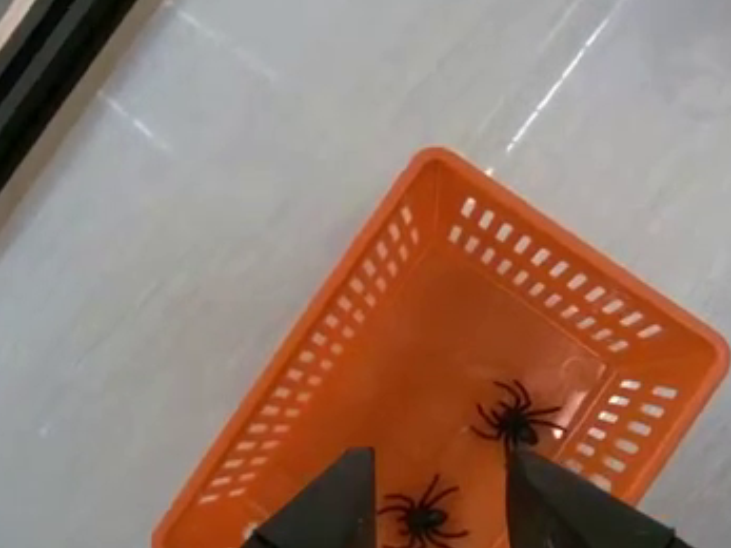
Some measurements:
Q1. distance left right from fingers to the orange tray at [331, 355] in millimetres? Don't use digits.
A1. Twenty-eight millimetres to the left.

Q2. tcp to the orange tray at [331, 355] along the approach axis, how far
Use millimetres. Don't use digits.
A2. One hundred thirty-two millimetres.

